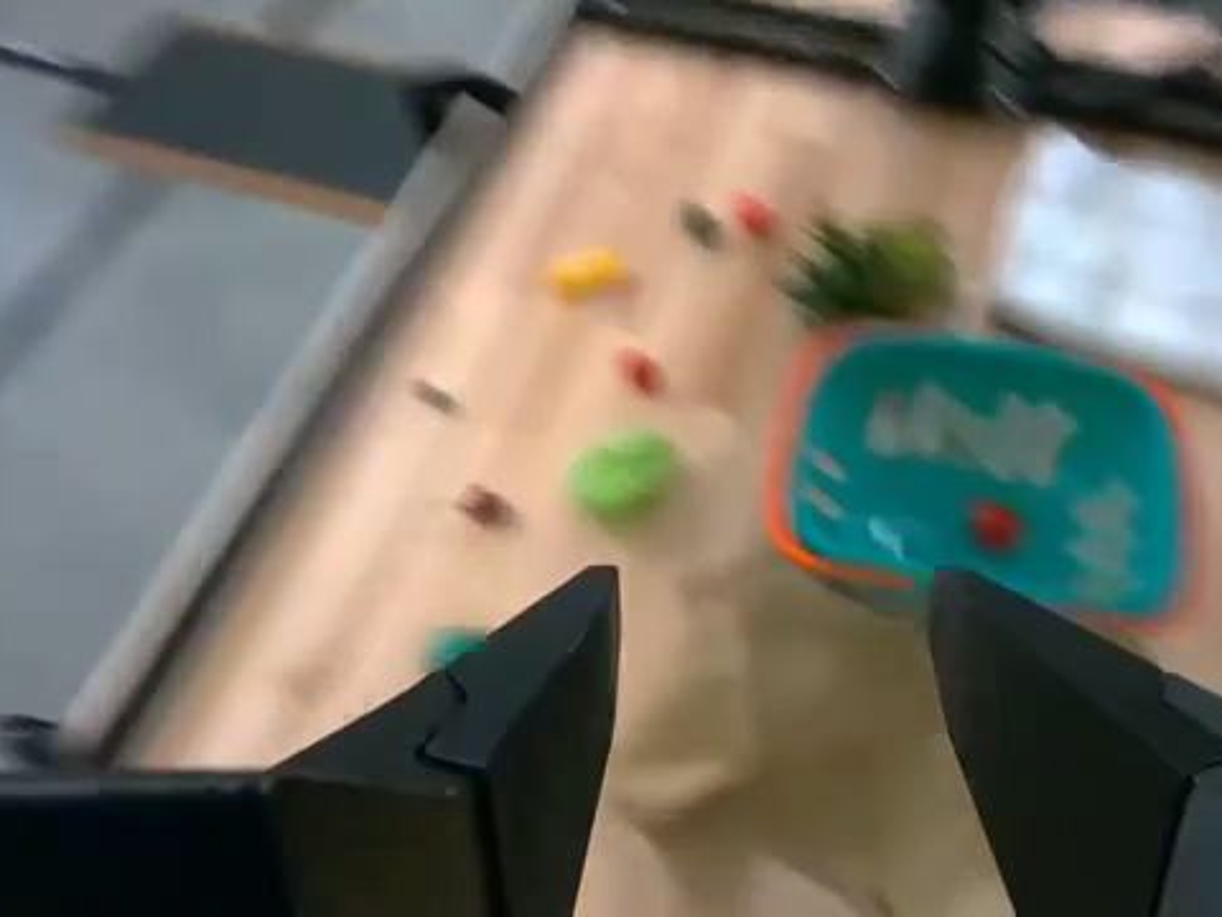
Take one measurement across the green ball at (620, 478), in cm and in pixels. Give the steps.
True size ≈ 7.8 cm
Endpoints: (573, 498), (679, 454)
Size in pixels = √((679 - 573)² + (498 - 454)²) = 115 px
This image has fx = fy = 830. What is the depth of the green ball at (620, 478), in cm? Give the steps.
Distance = focal length · true size / size in pixels = 830 · 7.8 / 115 = 56.3 cm
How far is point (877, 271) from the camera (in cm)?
53.8
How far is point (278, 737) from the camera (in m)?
0.50
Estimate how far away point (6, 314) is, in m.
1.76
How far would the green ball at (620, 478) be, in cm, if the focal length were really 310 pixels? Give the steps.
Distance = focal length · true size / size in pixels = 310 · 7.8 / 115 = 21.0 cm
